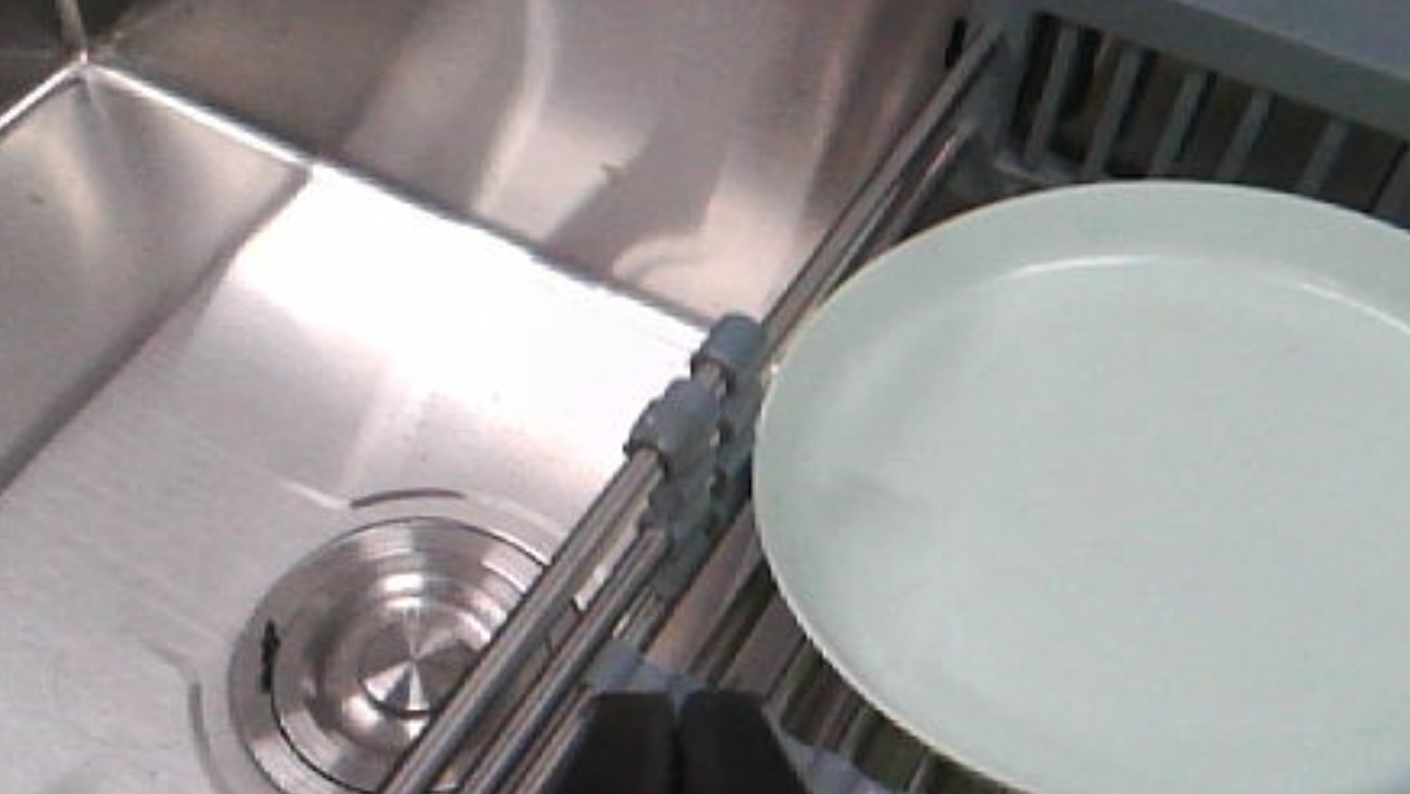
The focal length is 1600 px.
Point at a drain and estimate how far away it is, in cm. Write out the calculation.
Pixel: (372, 631)
Edges: (265, 770), (452, 520)
Apparent span = √((452 - 265)² + (770 - 520)²) = 312 px
Physical span ≈ 9.8 cm
Distance = focal length · physical span / apparent span = 1600 · 9.8 / 312 = 50.3 cm
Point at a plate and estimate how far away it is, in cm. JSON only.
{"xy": [1195, 501], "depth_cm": 34.0}
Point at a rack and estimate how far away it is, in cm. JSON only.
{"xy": [1398, 114], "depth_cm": 37.0}
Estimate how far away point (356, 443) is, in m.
0.540
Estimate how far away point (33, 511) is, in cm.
51.7
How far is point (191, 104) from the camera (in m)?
0.645
